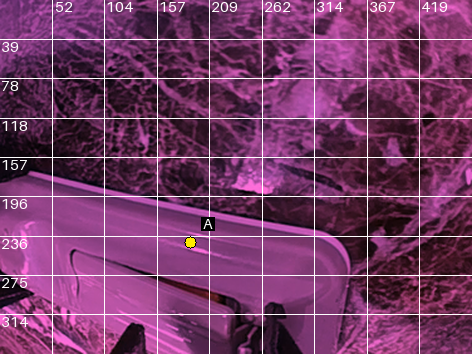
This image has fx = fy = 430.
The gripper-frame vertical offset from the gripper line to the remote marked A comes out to 16 mm up.
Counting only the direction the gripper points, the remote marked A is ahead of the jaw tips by 19 mm.
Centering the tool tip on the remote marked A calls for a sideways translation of 4 mm to the left.
